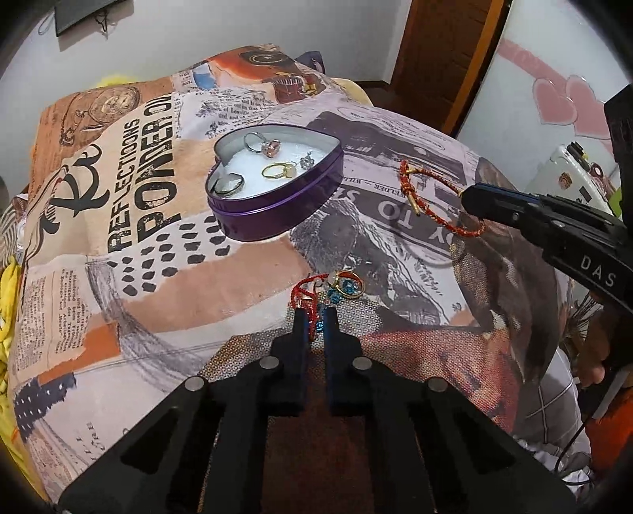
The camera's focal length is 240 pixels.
In this image, the depth of the point at <400, 298> is roughly one hundred thirty-six millimetres.
In this image, the depth of the point at <482, 211> is roughly one hundred twenty-five millimetres.
Going straight from the point at <405, 113> to the point at <206, 401> covers two thousand forty-one millimetres.
In this image, the depth of the point at <460, 437> is roughly forty-three millimetres.
The range from the camera to the point at <431, 69> is one thousand three hundred sixteen millimetres.
Of the point at <414, 198> and the point at <206, 401>, the one nearer the lens is the point at <206, 401>.
